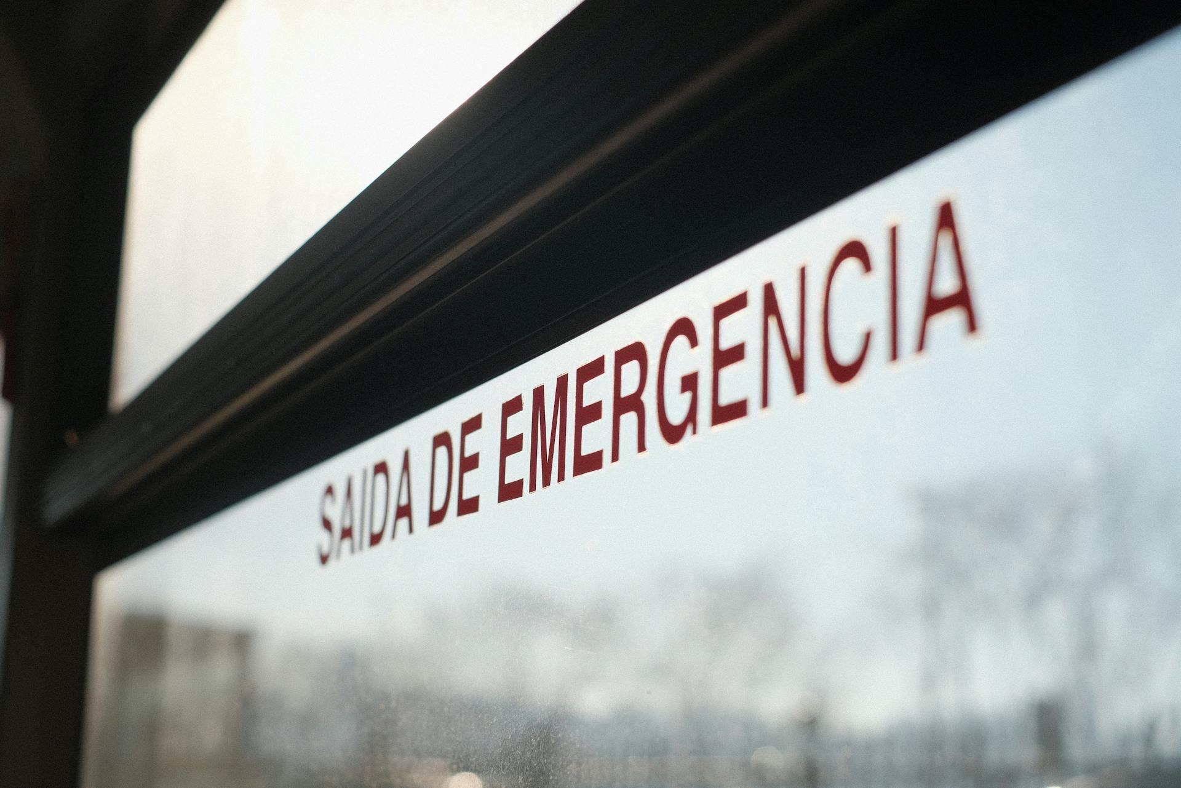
dist pixel (333,554) to the letter m seen at (553,434) (inches): 7
dist pixel (980,565) to pixel (328,297) (inches): 13
the letter m seen at (553,434) distance from lens (inches): 23
pixel (980,565) depth (inches): 17
distance camera to pixel (792,555) (inches): 19
